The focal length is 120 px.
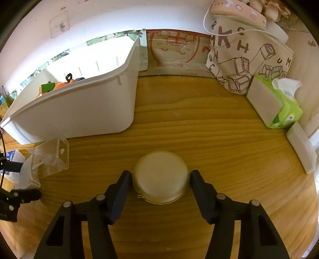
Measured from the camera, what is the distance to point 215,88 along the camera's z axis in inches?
8.62

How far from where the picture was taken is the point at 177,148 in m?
0.144

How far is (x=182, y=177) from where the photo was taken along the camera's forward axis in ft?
0.355

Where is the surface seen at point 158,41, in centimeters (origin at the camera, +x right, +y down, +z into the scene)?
(-0.6, -24.7, 23.2)

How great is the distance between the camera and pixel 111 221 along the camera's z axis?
60mm

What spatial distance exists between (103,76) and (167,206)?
0.129m

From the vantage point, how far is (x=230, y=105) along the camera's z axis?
0.191 meters

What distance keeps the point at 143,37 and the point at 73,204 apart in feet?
1.083

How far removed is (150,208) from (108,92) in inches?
4.48

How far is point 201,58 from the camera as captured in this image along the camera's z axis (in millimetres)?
274

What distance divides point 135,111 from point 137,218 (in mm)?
144

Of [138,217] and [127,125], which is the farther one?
[127,125]

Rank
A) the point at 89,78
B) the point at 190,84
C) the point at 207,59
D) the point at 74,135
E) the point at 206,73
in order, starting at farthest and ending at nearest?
the point at 207,59 → the point at 206,73 → the point at 190,84 → the point at 74,135 → the point at 89,78

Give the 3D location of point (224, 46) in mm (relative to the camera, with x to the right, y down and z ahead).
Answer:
(123, -186, 166)

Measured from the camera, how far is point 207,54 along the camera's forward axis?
262 millimetres

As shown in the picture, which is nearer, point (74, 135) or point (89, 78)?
point (89, 78)

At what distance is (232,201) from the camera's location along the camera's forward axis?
0.069 metres
